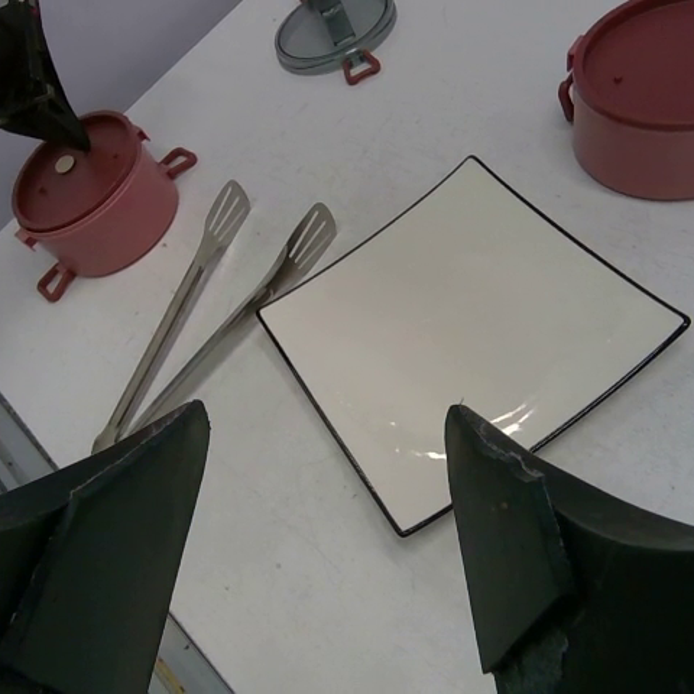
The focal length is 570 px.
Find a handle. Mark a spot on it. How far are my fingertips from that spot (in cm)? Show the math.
Where the fingertips would meet: pixel (324, 418), depth ≈ 14.9 cm
Handle: pixel (57, 273), depth ≈ 59.2 cm
Forward = object depth - fingertip depth = 59.2 - 14.9 = 44.3 cm
Right of the fingertips ≈ -30.1 cm
Down from the fingertips ≈ -10.2 cm
Straight-line distance = sqrt(forward^2 + right^2 + down^2) = sqrt(44.3^2 + (-30.1)^2 + (-10.2)^2) = 54.5 cm
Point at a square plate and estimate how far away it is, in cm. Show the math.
Location: (472, 302)
Opposite edges: (331, 429), (582, 246)
Size in pixels = sqrt((582 - 331)^2 + (429 - 246)^2) = 311 px
Physical size ≈ 21.3 cm
Depth = focal length * physical size / size in pixels = 570 * 21.3 / 311 = 39.0 cm
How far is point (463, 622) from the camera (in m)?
0.314
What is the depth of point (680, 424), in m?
0.327
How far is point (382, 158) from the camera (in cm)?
52.1
